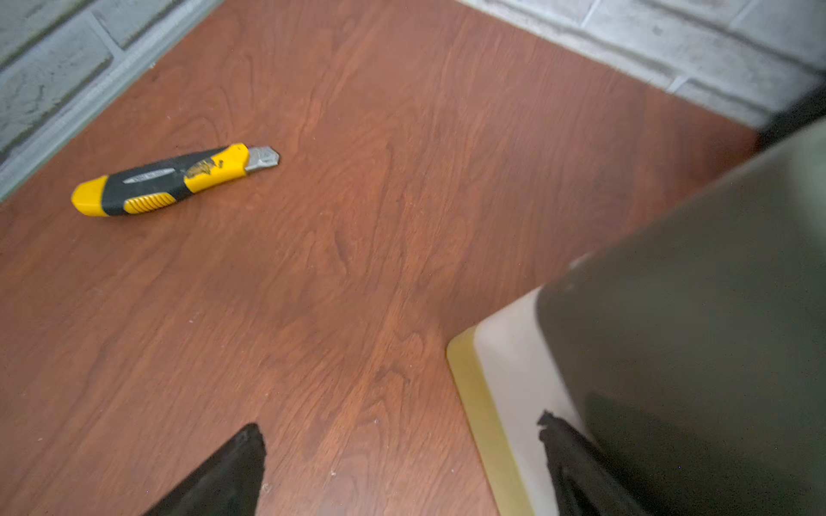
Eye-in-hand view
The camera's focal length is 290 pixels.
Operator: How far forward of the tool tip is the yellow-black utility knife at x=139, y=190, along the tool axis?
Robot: 18 cm
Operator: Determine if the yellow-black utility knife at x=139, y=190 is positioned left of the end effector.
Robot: Yes
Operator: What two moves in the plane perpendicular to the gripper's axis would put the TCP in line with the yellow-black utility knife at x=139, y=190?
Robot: Left: 22 cm, up: 3 cm
